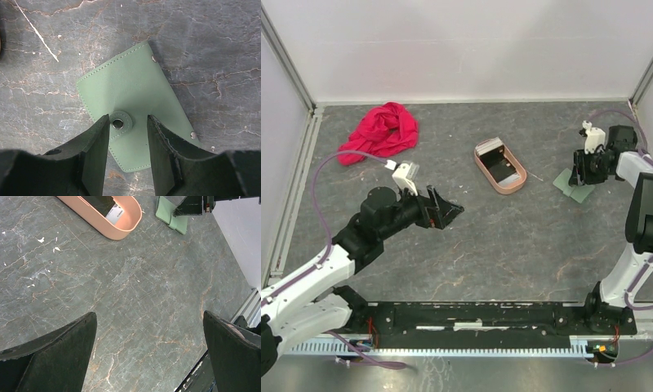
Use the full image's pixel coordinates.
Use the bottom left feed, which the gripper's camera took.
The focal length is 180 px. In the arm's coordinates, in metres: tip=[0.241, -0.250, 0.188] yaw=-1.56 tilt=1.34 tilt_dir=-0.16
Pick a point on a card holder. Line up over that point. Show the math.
Card holder: at (172, 213)
Spot straight below the gripper: (83, 342)
Error right in the image ≈ 0.183 m
Error up in the image ≈ 0.349 m
Image right, in the arm's axes = (cos(yaw), sin(yaw)) = (cos(-1.56), sin(-1.56)) = (0.011, -1.000)
Image up, in the arm's axes = (-sin(yaw), cos(yaw)) = (1.000, 0.011)
Move = error right × image right + error up × image up = 0.183 × (0.011, -1.000) + 0.349 × (1.000, 0.011) = (0.351, -0.179) m
Target = tip + move = (0.241, -0.250) + (0.351, -0.179) = (0.592, -0.429) m
Length of the move = √(0.351² + (-0.179)²) = 0.394 m
Already lined up (within 0.02 m)? 0.394 ≥ 0.02, so no
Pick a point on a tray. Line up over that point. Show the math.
Tray: at (128, 223)
Spot straight below the gripper: (83, 342)
Error right in the image ≈ 0.057 m
Error up in the image ≈ 0.251 m
Image right, in the arm's axes = (cos(yaw), sin(yaw)) = (cos(-1.56), sin(-1.56)) = (0.011, -1.000)
Image up, in the arm's axes = (-sin(yaw), cos(yaw)) = (1.000, 0.011)
Move = error right × image right + error up × image up = 0.057 × (0.011, -1.000) + 0.251 × (1.000, 0.011) = (0.252, -0.054) m
Target = tip + move = (0.241, -0.250) + (0.252, -0.054) = (0.493, -0.304) m
Length of the move = √(0.252² + (-0.054)²) = 0.258 m
Already lined up (within 0.02 m)? 0.258 ≥ 0.02, so no
